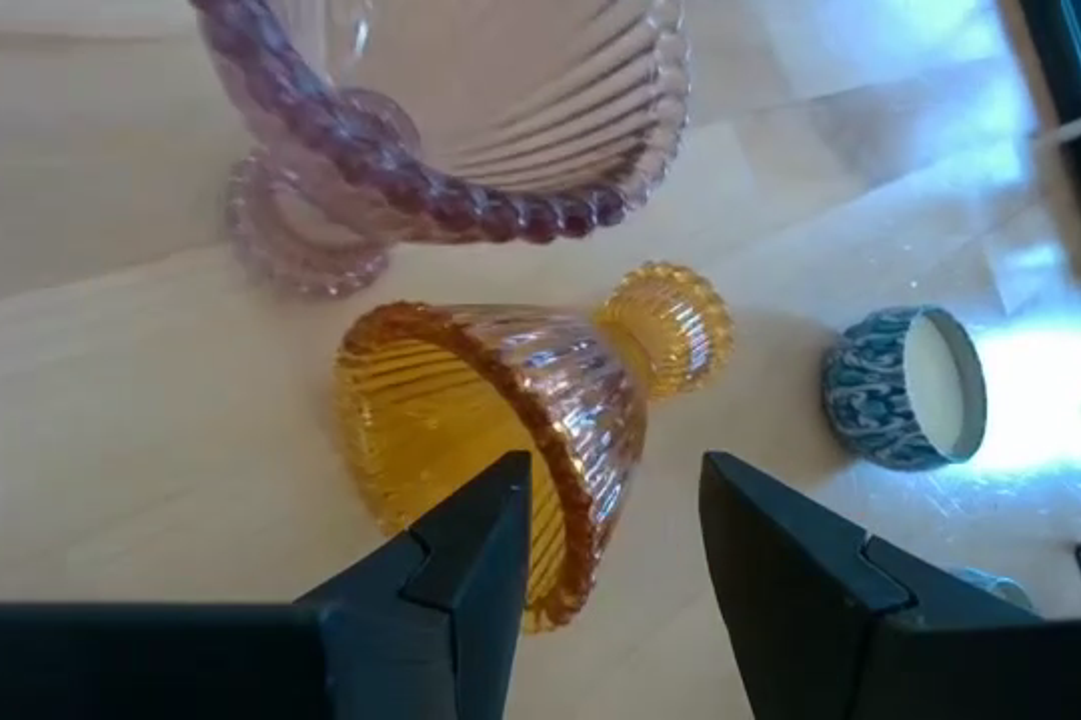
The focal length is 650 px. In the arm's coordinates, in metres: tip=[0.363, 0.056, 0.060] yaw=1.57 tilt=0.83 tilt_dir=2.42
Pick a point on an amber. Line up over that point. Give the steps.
Amber: at (523, 387)
Where the gripper would land: (604, 480)
Error right in the picture ≈ -0.017 m
Error up in the picture ≈ 0.015 m
Picture right, in the arm's axes = (cos(yaw), sin(yaw)) = (cos(1.57), sin(1.57)) = (0.001, 1.000)
Picture up, in the arm's axes = (-sin(yaw), cos(yaw)) = (-1.000, 0.001)
Move = error right · picture right + error up · picture up = -0.017 · (0.001, 1.000) + 0.015 · (-1.000, 0.001) = (-0.015, -0.017) m
New position = tip + move = (0.363, 0.056) + (-0.015, -0.017) = (0.348, 0.039) m
Distance to move = √((-0.015)² + (-0.017)²) = 0.023 m
Lined up before the move (within 0.02 m)? 0.023 ≥ 0.02, so no
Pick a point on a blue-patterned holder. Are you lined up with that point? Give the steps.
Blue-patterned holder: at (865, 391)
Where the gripper would land: (604, 480)
Error right in the picture ≈ 0.148 m
Error up in the picture ≈ 0.039 m
Picture right, in the arm's axes = (cos(yaw), sin(yaw)) = (cos(1.57), sin(1.57)) = (0.001, 1.000)
Picture up, in the arm's axes = (-sin(yaw), cos(yaw)) = (-1.000, 0.001)
Move = error right · picture right + error up · picture up = 0.148 · (0.001, 1.000) + 0.039 · (-1.000, 0.001) = (-0.039, 0.148) m
New position = tip + move = (0.363, 0.056) + (-0.039, 0.148) = (0.324, 0.204) m
Distance to move = √((-0.039)² + 0.148²) = 0.153 m
Lined up (within 0.02 m)? 0.153 ≥ 0.02, so no
